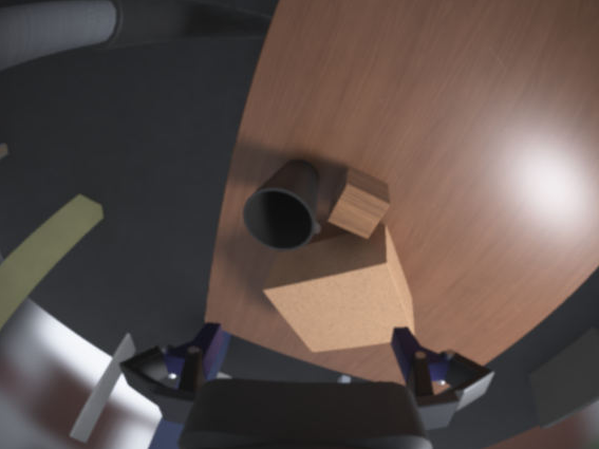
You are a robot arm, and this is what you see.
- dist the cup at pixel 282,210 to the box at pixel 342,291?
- 126 mm
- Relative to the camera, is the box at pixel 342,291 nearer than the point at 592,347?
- yes
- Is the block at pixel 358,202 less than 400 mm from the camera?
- yes
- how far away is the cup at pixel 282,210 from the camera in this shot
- 356 mm
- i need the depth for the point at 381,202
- 308 mm
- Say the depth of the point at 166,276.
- 1907 mm
